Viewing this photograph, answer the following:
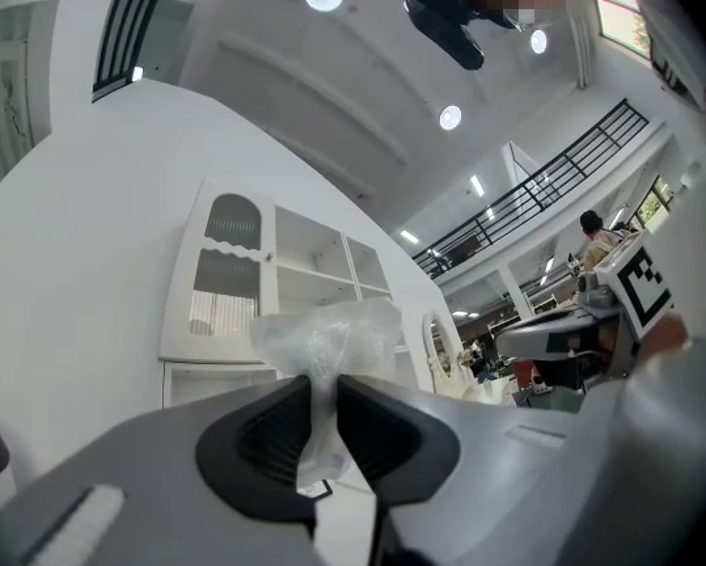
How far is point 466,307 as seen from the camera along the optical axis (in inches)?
239.37

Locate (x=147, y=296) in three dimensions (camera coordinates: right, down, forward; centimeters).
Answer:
(-67.8, 4.9, 45.0)

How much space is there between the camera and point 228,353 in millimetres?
386

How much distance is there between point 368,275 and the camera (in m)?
1.228

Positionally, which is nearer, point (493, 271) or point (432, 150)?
point (493, 271)

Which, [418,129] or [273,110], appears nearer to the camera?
[273,110]

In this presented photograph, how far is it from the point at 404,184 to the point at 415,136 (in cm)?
137.6

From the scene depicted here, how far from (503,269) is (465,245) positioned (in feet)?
3.810

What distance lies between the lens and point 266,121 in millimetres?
3416

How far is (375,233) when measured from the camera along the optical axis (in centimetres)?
210.8

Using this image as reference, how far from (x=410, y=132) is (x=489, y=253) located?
3548 mm

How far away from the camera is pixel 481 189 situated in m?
5.030

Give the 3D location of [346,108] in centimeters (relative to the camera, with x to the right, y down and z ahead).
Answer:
(-2.4, -412.2, 375.2)

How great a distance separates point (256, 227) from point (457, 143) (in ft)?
19.852

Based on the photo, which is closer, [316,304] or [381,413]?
[381,413]

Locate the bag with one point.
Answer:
(325, 341)

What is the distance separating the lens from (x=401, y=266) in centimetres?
216.9

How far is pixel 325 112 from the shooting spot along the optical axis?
3.703m
